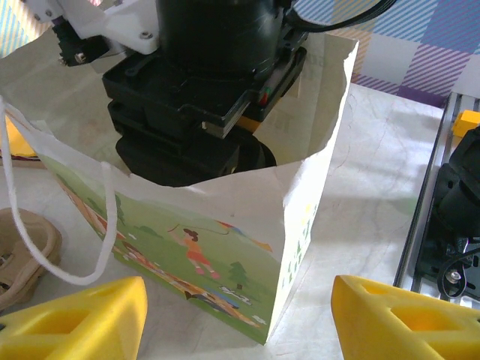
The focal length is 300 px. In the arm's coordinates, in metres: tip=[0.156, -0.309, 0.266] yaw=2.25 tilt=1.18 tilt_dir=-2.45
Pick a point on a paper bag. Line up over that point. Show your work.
Paper bag: at (225, 217)
Spot straight below the gripper: below the image
Gap right in the image ≈ -0.006 m
Gap up in the image ≈ 0.041 m
Image right, in the arm's axes = (cos(yaw), sin(yaw)) = (cos(2.25), sin(2.25)) = (-0.628, 0.778)
Image up, in the arm's axes = (-sin(yaw), cos(yaw)) = (-0.778, -0.628)
Move = gap right × image right + gap up × image up = -0.006 × (-0.628, 0.778) + 0.041 × (-0.778, -0.628) = (-0.028, -0.030) m
Goal = tip + move = (0.156, -0.309) + (-0.028, -0.030) = (0.128, -0.339) m
Length of the move = √((-0.028)² + (-0.030)²) = 0.041 m
Already lined up (within 0.02 m)? 0.041 ≥ 0.02, so no
